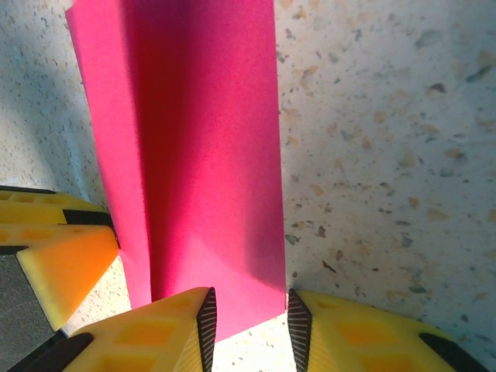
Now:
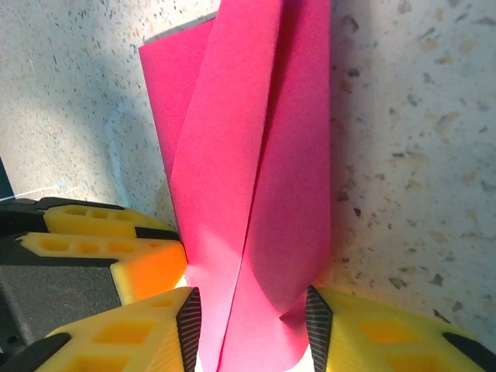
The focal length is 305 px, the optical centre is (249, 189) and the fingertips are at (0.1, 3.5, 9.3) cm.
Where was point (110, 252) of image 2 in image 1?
[22, 239]
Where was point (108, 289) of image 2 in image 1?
[17, 278]
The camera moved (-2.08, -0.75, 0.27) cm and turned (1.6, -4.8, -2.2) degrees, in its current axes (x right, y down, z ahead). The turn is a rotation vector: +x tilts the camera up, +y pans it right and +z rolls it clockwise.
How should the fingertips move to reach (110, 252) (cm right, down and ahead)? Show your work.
In image 1: (22, 239)
Lens distortion: small
Without the rotation = (22, 239) rotated by (-1.6, 4.8, 2.2) degrees = (57, 237)
Shift in x = 57 - 110 = -53 px
Pixels from centre = 57 - 249 = -192 px
Depth = (focal length * move right - pixels from centre * move ahead) / shift = (305 * (-2.08) - (-192) * 0.27) / (-53) = (-634.4 - (-51.84)) / (-53) = -582.56 / (-53) = 11.0 cm
Right of the camera = (x - centre x) * depth / focal length = (110 - 249) * 11.0 / 305 = -5.0 cm
Down from the camera = (y - centre y) * depth / focal length = (252 - 189) * 11.0 / 305 = 2.3 cm
From the fingertips = (right, down, depth) - fingertips = (-5.0, 2.3, 11.0) - (0.1, 3.5, 9.3) = (-5.1, -1.2, 1.7) cm
If I closed now, would that point be between the fingertips? no
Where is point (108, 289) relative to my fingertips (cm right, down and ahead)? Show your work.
In image 1: (17, 278)
Lens distortion: small
Without the rotation = (17, 278) rotated by (-1.6, 4.8, 2.2) degrees = (50, 274)
Shift in x = 50 - 108 = -58 px
Pixels from centre = 50 - 249 = -199 px
Depth = (focal length * move right - pixels from centre * move ahead) / shift = (305 * (-2.08) - (-199) * 0.27) / (-58) = (-634.4 - (-53.73)) / (-58) = -580.67 / (-58) = 10.0 cm
Right of the camera = (x - centre x) * depth / focal length = (108 - 249) * 10.0 / 305 = -4.6 cm
Down from the camera = (y - centre y) * depth / focal length = (289 - 189) * 10.0 / 305 = 3.3 cm
From the fingertips = (right, down, depth) - fingertips = (-4.6, 3.3, 10.0) - (0.1, 3.5, 9.3) = (-4.7, -0.2, 0.7) cm
If I closed now, would that point be between the fingertips? maybe
